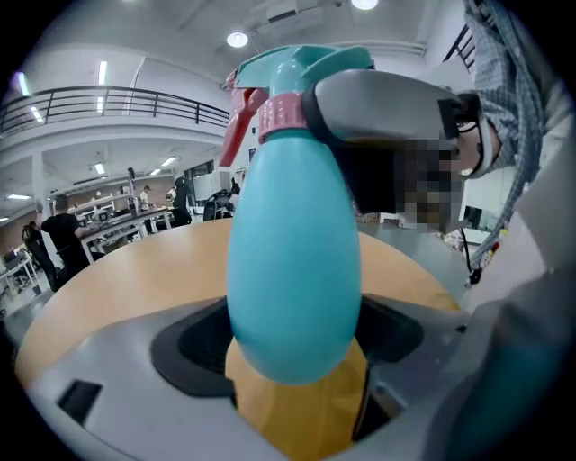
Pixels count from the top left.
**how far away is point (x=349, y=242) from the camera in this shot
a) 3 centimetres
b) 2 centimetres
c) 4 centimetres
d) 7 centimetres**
d)

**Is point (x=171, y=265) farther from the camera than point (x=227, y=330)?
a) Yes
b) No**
a)

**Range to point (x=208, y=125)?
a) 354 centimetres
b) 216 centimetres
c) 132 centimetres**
a)

